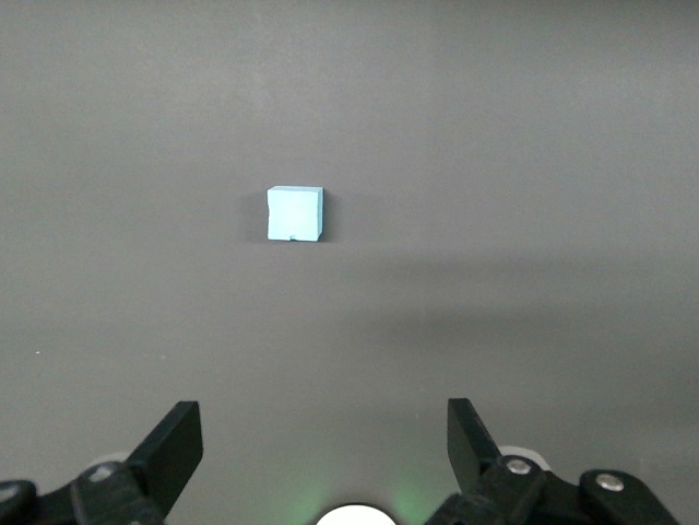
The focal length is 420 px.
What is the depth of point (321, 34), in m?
0.51
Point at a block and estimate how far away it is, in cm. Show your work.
Location: (295, 205)
Endpoints: (295, 186), (295, 240)
Apparent size = 240 - 186 = 54 px
Physical size: about 6.4 cm
Depth = focal length * physical size / apparent size = 420 * 6.4 / 54 = 49.8 cm
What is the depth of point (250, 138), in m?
0.54
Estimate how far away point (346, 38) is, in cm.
50.9
